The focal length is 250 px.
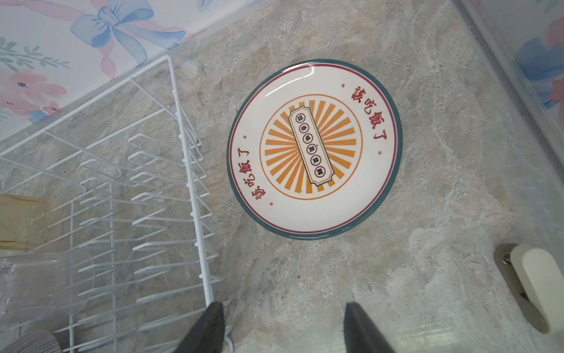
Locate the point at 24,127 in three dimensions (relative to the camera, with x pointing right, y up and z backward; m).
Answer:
(-0.588, 0.105, -0.564)

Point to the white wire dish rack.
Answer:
[186, 153]

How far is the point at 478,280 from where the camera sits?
0.234 m

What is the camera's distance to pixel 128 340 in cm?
33.7

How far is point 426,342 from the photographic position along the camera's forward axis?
0.235 meters

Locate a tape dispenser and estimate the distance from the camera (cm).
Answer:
(541,290), 19.2 cm

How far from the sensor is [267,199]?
0.947 ft

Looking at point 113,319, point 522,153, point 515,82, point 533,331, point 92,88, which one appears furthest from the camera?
point 92,88

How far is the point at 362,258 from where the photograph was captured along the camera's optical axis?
0.885ft

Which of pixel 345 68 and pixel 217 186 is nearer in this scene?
pixel 345 68

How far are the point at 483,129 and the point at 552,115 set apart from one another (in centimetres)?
9.6

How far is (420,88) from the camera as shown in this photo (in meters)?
0.292

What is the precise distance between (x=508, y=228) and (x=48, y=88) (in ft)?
2.505

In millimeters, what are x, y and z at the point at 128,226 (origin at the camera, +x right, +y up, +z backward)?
(-237, -72, -384)

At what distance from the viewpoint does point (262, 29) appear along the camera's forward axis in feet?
1.288

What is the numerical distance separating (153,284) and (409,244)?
1.098 ft

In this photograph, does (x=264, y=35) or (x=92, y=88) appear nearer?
(x=264, y=35)

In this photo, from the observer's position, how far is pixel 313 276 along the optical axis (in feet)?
0.924

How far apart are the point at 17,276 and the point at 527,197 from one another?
550 millimetres
